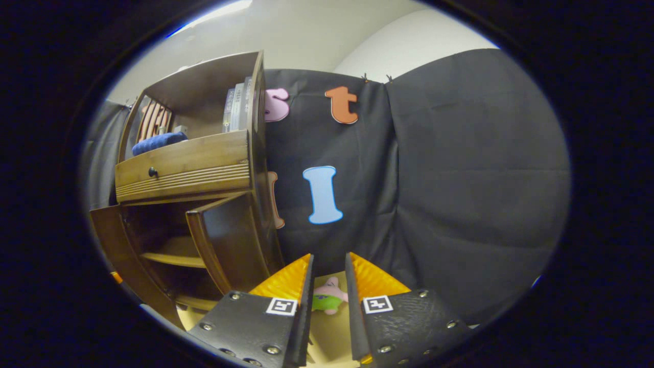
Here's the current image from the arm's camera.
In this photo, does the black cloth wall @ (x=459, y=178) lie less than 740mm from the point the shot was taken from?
Yes

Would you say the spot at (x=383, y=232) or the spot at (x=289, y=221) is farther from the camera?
The spot at (x=383, y=232)

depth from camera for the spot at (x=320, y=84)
738mm

